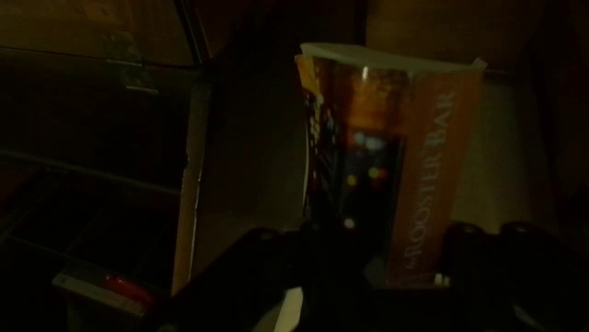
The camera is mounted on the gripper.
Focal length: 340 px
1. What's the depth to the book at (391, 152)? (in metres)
Estimated at 0.110 m.
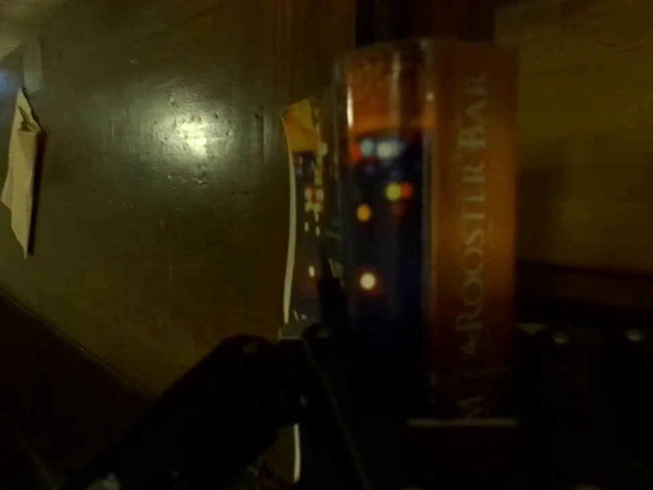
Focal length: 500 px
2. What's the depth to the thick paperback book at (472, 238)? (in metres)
Estimated at 0.112 m.
